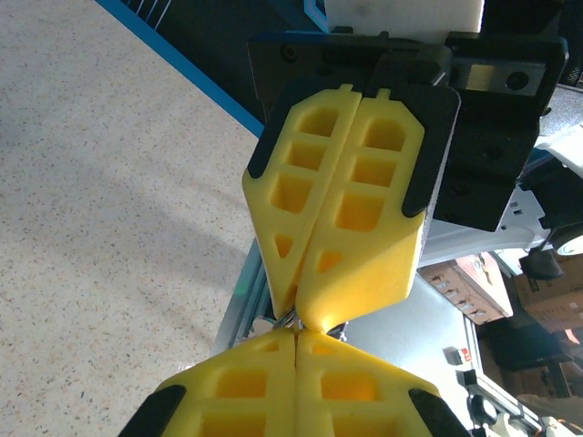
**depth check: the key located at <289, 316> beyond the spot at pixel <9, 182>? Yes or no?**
no

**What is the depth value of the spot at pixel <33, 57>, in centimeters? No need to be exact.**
It's about 43 cm away.

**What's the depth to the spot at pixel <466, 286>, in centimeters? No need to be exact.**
Approximately 80 cm.

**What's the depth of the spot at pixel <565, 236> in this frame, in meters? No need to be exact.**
0.36 m from the camera.

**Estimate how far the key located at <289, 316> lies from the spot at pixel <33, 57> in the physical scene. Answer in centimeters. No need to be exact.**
approx 52 cm

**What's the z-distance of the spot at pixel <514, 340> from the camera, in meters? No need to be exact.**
I'd say 2.52 m.

